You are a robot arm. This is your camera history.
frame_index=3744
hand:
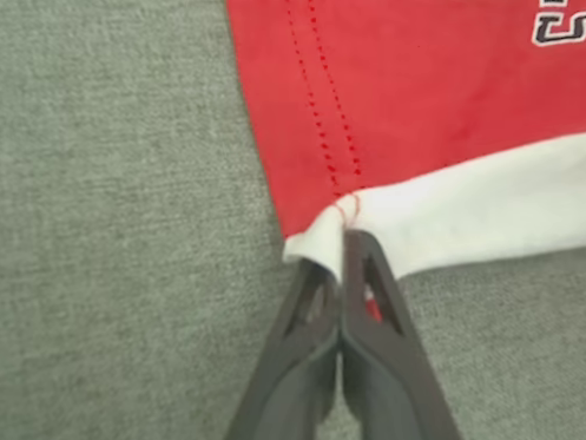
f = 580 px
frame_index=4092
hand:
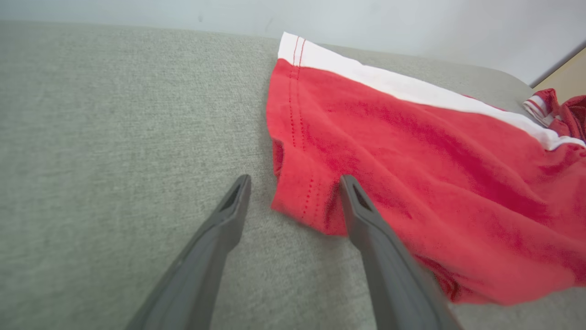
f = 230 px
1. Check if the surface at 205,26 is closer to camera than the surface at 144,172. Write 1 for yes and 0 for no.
0
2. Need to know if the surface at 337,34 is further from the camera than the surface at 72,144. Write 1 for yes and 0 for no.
1
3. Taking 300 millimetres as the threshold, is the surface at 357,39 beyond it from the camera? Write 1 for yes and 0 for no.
1
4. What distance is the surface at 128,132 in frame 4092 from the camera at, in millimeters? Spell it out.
ninety-eight millimetres
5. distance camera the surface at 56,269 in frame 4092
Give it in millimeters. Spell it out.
sixty-five millimetres
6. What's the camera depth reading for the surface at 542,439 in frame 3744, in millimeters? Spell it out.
one hundred twelve millimetres
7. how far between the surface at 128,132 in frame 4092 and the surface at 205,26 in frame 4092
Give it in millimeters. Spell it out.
two hundred seventy-five millimetres
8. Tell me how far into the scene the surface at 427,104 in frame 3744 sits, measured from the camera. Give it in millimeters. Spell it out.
one hundred nineteen millimetres
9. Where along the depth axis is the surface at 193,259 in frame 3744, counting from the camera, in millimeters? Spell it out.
one hundred one millimetres
